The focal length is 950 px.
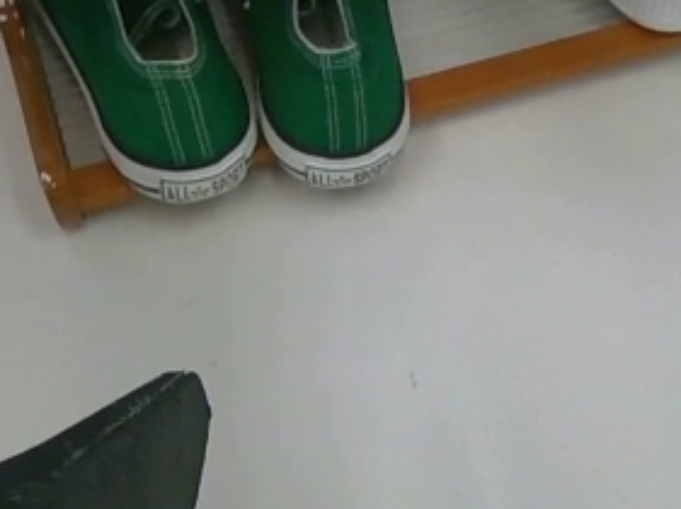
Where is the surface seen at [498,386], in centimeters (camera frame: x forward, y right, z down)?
(40.6, 6.9, 5.7)

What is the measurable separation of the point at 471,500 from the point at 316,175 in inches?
6.21

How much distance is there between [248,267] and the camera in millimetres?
445

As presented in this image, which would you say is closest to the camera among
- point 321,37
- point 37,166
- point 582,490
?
point 582,490

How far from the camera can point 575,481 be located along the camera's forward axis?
0.380 metres

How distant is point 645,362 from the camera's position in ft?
1.341

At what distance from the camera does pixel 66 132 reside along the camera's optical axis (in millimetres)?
475

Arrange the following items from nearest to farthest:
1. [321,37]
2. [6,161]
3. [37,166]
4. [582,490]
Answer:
[582,490], [321,37], [37,166], [6,161]

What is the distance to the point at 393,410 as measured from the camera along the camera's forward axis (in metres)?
0.402

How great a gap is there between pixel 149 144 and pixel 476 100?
0.165 m

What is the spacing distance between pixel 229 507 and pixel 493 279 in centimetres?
15.5

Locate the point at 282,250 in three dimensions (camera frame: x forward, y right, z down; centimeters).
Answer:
(45.0, -2.6, -0.2)

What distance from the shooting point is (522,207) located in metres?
0.459

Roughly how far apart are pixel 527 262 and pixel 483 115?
93 millimetres

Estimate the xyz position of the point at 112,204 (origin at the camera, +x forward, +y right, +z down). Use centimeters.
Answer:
(46.7, -10.8, -2.4)

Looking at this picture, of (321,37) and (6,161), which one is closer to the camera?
(321,37)

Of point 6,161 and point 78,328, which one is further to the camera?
point 6,161

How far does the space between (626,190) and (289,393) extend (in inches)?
7.69

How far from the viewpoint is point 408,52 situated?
513mm

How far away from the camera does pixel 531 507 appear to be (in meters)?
0.376

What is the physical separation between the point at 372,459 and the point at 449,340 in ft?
0.214

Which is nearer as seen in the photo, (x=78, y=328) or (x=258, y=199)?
(x=78, y=328)

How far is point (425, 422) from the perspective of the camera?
398 mm
